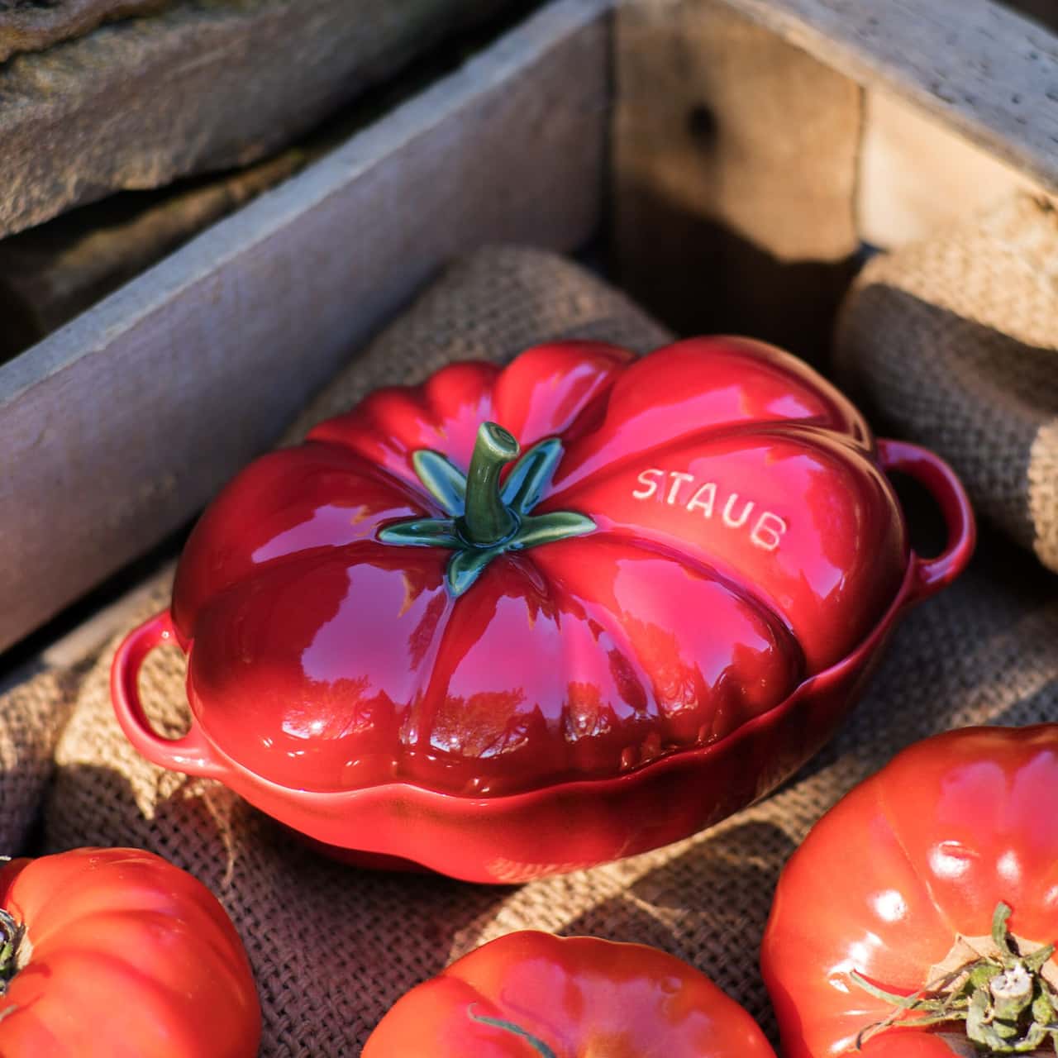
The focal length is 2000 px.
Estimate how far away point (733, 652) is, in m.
0.50
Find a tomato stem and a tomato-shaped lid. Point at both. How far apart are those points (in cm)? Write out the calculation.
Tomato stem: at (486, 488), depth ≈ 50.9 cm
Tomato-shaped lid: at (537, 570), depth ≈ 51.3 cm
Difference in the image plane ≈ 2.5 cm
Depth difference = 51.3 − 50.9 = 0.4 cm
Distance = √(difference in the image plane² + depth difference²) = √(2.5² + 0.4²) = 2.5 cm
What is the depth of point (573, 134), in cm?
75.2
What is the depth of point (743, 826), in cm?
57.8
